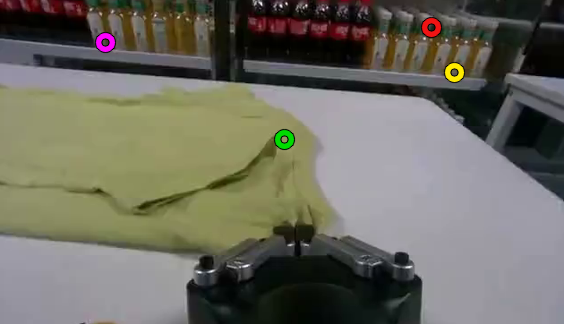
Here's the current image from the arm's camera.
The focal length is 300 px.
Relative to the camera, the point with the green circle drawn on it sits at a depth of 37cm.
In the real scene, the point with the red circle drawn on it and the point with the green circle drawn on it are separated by 94cm, point to point.
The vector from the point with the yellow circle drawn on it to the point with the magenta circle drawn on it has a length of 124cm.
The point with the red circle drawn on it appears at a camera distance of 102cm.
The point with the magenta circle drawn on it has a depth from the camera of 104cm.
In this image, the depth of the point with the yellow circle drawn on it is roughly 106cm.
